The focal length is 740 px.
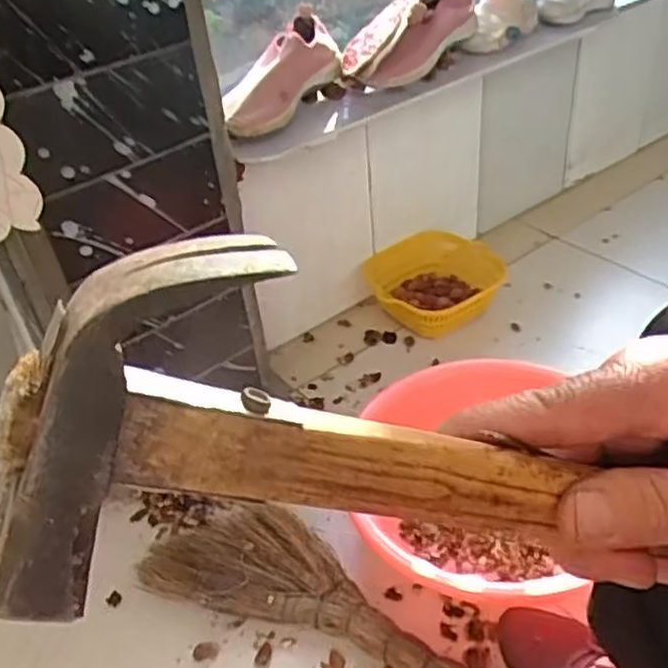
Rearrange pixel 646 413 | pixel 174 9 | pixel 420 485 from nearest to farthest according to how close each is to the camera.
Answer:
pixel 420 485, pixel 646 413, pixel 174 9

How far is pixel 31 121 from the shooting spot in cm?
69.2

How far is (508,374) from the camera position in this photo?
0.975 meters

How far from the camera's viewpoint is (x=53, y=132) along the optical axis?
708 millimetres

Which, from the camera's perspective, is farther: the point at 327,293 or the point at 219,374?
the point at 327,293

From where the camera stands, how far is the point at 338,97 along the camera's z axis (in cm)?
105.0

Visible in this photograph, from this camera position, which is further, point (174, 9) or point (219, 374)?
point (219, 374)

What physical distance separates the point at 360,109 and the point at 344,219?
6.73 inches

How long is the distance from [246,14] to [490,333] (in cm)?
60.1

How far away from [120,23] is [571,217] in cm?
102.2

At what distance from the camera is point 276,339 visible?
121.7cm

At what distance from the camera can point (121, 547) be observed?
0.905m

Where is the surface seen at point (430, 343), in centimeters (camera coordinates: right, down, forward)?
(15.6, 1.5, 119.7)

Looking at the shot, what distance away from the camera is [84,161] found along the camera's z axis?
737mm

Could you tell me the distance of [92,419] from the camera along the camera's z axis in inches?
5.86

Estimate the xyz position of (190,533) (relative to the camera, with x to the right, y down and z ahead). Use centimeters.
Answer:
(-17.8, 24.7, 91.7)

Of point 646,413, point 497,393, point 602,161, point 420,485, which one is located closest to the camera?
point 420,485

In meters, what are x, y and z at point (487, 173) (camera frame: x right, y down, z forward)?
(0.297, -0.311, 1.433)

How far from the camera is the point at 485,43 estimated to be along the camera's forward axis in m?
1.116

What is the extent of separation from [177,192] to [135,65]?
0.145m

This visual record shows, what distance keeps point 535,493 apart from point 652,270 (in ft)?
4.097

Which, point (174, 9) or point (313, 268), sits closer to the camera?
point (174, 9)

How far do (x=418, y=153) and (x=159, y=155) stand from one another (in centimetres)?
62.9
